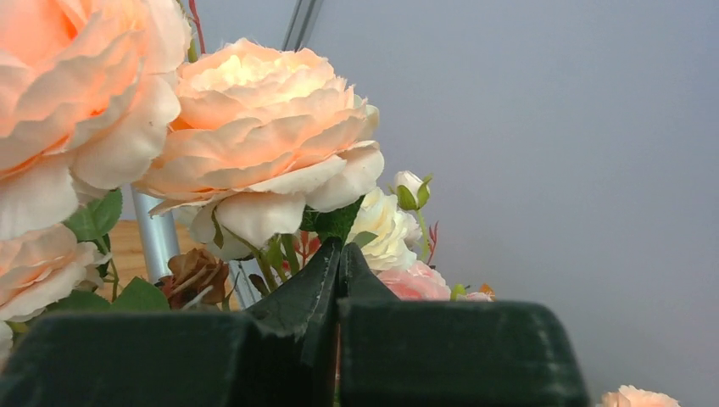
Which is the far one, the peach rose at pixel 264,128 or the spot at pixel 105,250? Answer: Between the peach rose at pixel 264,128 and the spot at pixel 105,250, the greater distance from the camera belongs to the spot at pixel 105,250.
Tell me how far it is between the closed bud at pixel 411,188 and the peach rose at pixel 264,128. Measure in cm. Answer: The distance of the closed bud at pixel 411,188 from the peach rose at pixel 264,128 is about 20 centimetres.
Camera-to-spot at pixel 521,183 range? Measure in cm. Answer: The distance from the camera to the spot at pixel 521,183 is 36 centimetres.
